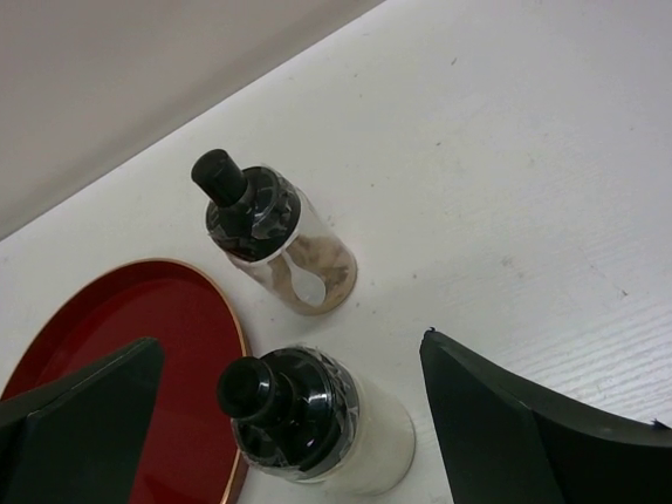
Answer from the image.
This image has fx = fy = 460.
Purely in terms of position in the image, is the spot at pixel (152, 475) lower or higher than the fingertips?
Lower
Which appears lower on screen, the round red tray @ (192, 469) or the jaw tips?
The round red tray @ (192, 469)
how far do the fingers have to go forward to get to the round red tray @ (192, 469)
Approx. 0.034 m
